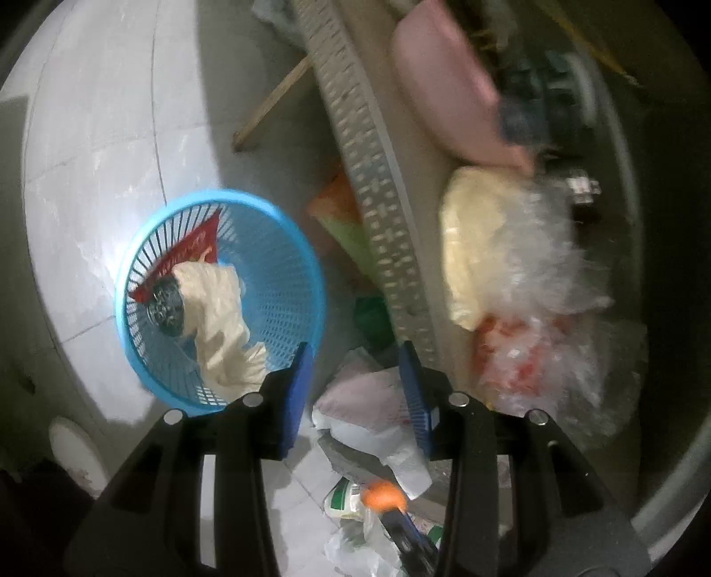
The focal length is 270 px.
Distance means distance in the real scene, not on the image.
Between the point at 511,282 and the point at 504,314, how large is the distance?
0.035 m

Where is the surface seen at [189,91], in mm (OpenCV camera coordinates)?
(-356, -403, 386)

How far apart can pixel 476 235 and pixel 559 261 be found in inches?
4.12

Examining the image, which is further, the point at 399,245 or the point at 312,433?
the point at 312,433

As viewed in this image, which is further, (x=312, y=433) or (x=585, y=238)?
(x=312, y=433)

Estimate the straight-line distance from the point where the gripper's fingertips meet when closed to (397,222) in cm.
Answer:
14.9

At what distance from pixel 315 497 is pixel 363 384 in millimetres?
403

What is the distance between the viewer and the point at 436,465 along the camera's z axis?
1.101 ft

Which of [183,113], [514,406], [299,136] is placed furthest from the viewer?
[299,136]

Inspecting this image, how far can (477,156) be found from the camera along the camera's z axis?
0.847ft

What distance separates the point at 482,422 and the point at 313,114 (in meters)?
0.730

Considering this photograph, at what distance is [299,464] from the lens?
1.800 ft

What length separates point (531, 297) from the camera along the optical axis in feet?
0.767

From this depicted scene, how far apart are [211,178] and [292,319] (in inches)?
12.82

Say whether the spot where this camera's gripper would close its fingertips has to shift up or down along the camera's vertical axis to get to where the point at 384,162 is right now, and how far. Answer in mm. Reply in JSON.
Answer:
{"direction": "up", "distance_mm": 143}

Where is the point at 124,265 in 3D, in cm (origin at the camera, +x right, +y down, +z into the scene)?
(-22.3, -1.6, 19.0)

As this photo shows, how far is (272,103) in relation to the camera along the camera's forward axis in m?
0.342

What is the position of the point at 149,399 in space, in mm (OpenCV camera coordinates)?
(-366, 207, 342)

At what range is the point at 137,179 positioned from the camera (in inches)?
13.45

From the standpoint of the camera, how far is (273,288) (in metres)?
0.395

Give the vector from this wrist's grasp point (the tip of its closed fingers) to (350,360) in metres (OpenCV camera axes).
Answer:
(-0.016, 0.153, 0.512)

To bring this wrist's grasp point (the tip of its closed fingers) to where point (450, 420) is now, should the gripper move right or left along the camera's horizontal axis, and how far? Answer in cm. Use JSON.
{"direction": "right", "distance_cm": 2.7}

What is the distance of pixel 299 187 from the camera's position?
22.75 inches

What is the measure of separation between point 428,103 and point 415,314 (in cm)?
22.0

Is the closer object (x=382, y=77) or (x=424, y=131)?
(x=382, y=77)

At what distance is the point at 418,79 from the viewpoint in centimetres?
21.5

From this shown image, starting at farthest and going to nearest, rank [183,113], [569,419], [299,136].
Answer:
[299,136], [183,113], [569,419]
